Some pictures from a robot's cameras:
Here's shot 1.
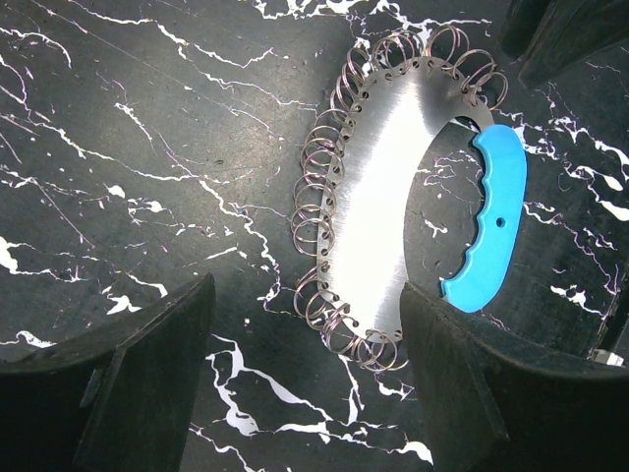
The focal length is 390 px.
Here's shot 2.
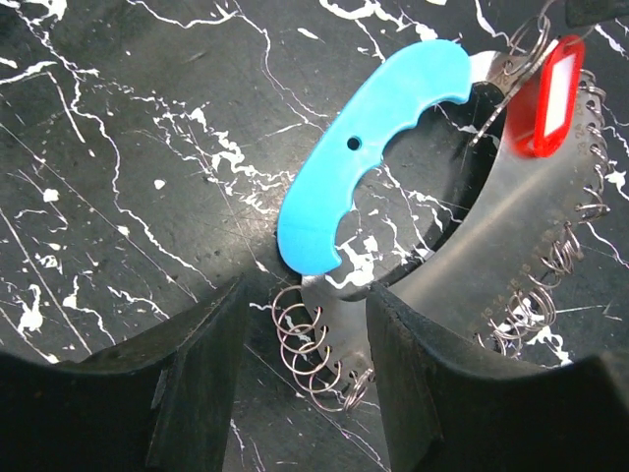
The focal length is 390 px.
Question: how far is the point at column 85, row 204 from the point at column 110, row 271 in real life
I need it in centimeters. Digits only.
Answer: 3.3

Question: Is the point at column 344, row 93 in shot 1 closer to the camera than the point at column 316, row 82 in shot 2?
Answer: no

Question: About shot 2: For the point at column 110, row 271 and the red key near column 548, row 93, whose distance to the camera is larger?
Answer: point at column 110, row 271

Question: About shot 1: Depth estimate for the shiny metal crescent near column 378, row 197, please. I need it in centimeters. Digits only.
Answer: 22.8

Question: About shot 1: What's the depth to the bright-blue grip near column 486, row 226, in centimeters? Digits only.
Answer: 23.4

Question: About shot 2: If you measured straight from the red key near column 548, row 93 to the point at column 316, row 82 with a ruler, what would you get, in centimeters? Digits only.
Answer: 10.0

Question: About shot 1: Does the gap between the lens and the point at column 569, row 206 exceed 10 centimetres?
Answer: yes

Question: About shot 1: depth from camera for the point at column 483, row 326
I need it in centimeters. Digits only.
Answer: 9.6

